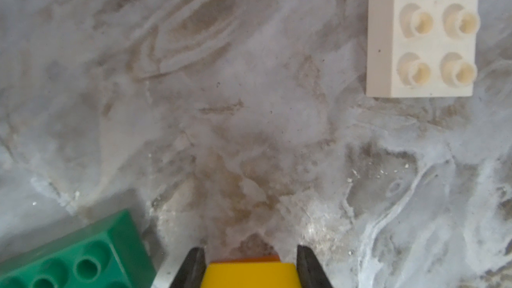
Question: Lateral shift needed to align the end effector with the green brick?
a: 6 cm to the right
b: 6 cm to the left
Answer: b

